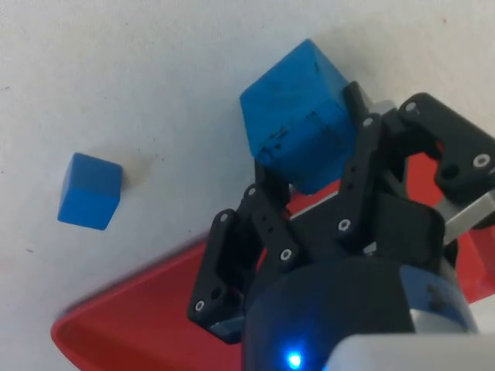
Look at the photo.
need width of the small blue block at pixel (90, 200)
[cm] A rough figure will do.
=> About 3cm.
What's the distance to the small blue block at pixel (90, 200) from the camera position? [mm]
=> About 263mm.
